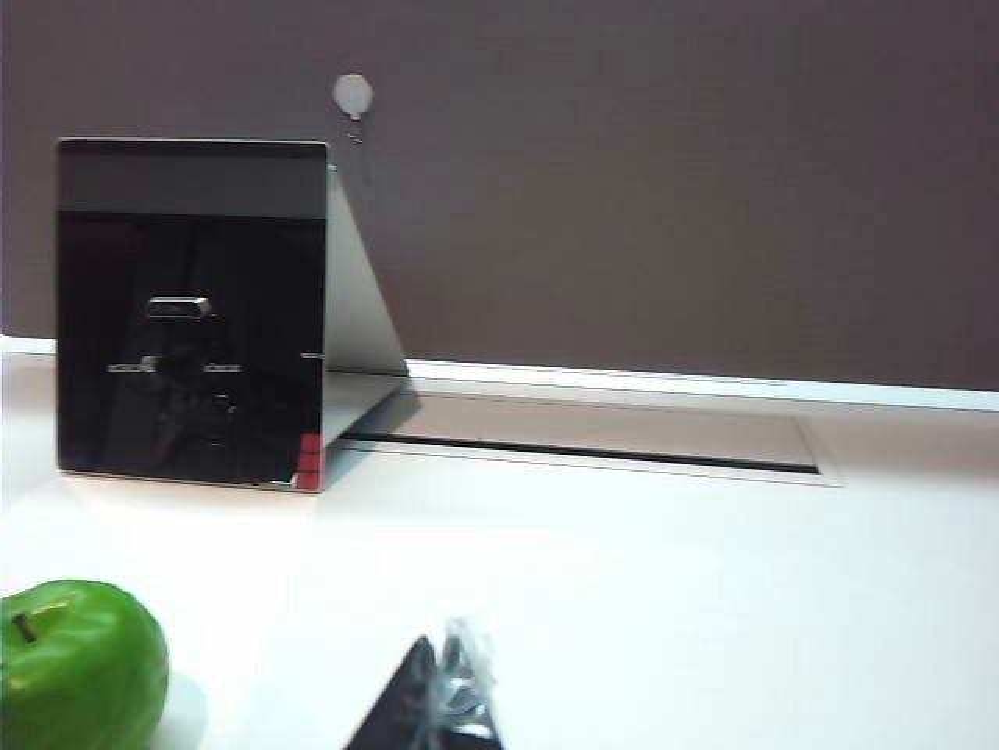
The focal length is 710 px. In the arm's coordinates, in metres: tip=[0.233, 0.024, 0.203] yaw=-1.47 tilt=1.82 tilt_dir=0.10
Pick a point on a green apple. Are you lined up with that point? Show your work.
Green apple: at (77, 664)
Spot straight below the gripper: below the image
Error right in the image: about -0.143 m
Error up in the image: about 0.124 m
Image right, in the arm's axes = (cos(yaw), sin(yaw)) = (cos(-1.47), sin(-1.47)) = (0.101, -0.995)
Image up, in the arm's axes = (-sin(yaw), cos(yaw)) = (0.995, 0.101)
Move = error right * image right + error up * image up = -0.143 * (0.101, -0.995) + 0.124 * (0.995, 0.101) = (0.109, 0.155) m
New position = tip + move = (0.233, 0.024) + (0.109, 0.155) = (0.342, 0.179) m
Length of the move = sqrt(0.109^2 + 0.155^2) = 0.189 m
Lined up (within 0.02 m)? 0.189 >= 0.02, so no
